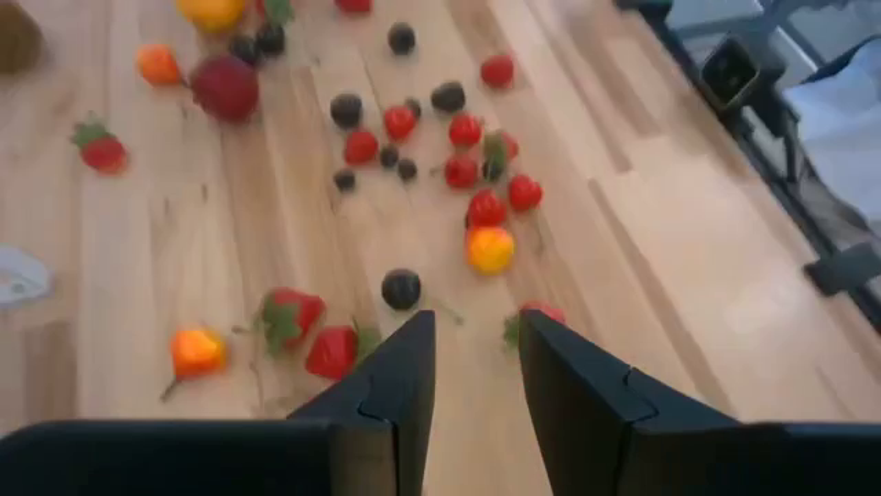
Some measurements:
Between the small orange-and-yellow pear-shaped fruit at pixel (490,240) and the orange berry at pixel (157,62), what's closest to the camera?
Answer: It's the small orange-and-yellow pear-shaped fruit.
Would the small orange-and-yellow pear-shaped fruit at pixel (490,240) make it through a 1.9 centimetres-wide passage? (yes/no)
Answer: no
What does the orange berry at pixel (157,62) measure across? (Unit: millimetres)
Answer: Approximately 27 millimetres.
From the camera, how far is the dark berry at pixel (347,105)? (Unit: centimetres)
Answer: Approximately 33.0 centimetres.
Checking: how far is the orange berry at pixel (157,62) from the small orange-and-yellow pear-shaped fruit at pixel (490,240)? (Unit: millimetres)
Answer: About 289 millimetres apart.
